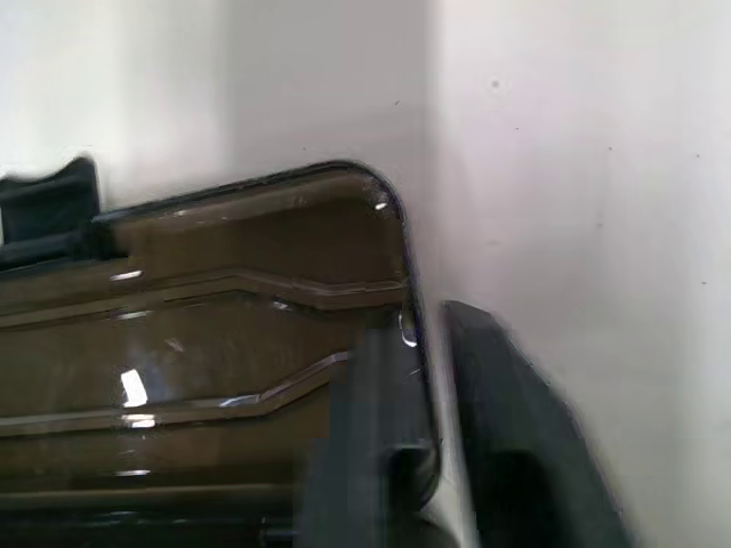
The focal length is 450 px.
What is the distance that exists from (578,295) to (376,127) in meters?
0.058

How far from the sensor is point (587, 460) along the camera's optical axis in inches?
2.37

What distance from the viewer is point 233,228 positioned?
10.3cm

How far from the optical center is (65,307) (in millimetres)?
113

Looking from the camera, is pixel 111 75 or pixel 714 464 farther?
pixel 111 75

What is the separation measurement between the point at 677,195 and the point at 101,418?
14.5cm

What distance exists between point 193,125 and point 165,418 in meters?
0.074

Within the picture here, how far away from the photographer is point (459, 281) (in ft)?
0.328

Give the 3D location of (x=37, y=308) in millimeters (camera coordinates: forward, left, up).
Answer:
(114, 83, -9)

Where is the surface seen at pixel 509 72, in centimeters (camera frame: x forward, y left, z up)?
(9.8, -3.3, 4.4)

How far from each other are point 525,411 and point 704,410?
0.055m

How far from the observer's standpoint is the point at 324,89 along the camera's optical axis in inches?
4.12

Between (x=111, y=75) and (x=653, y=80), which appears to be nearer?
(x=653, y=80)

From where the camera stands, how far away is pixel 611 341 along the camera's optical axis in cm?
9.5

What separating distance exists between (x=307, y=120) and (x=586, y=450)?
0.282ft

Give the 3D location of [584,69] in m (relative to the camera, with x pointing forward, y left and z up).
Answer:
(0.095, -0.047, 0.043)

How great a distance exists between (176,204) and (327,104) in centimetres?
4.4

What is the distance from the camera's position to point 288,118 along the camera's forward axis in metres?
0.106

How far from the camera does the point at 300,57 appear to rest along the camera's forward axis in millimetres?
105

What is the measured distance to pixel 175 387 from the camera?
11.1cm
